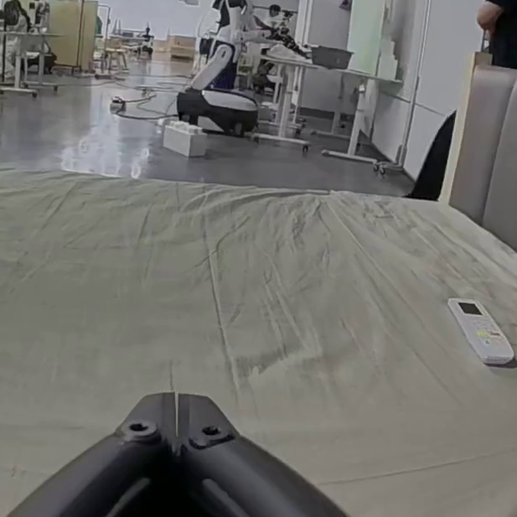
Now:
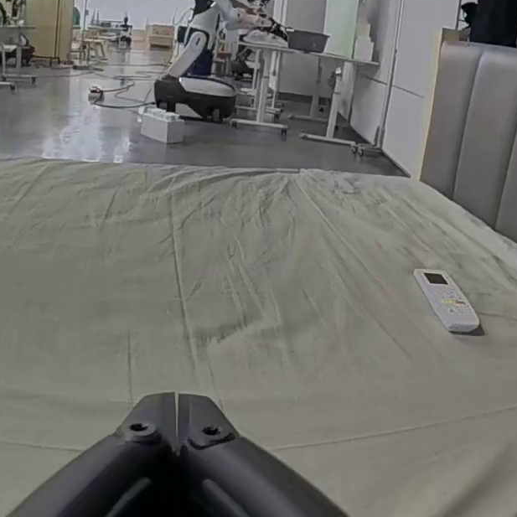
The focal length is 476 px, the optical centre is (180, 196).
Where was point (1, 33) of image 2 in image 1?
[24, 40]
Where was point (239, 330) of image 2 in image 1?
[280, 360]
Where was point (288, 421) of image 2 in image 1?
[332, 455]
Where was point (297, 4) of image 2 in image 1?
[321, 19]
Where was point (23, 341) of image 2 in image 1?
[62, 367]
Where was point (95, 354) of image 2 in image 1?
[136, 382]
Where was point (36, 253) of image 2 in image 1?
[71, 273]
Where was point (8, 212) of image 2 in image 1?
[40, 229]
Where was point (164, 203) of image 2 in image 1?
[197, 223]
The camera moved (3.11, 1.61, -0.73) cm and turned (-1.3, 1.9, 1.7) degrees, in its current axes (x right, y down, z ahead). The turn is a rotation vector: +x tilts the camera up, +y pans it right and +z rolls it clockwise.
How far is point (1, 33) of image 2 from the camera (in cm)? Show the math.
Match in image 1: (24, 40)
Lens distortion: too large to triangulate
Depth by eye ≈ 588.9 cm
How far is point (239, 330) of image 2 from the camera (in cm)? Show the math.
Match in image 1: (280, 360)
Lens distortion: too large to triangulate
Depth by eye ≈ 48.5 cm
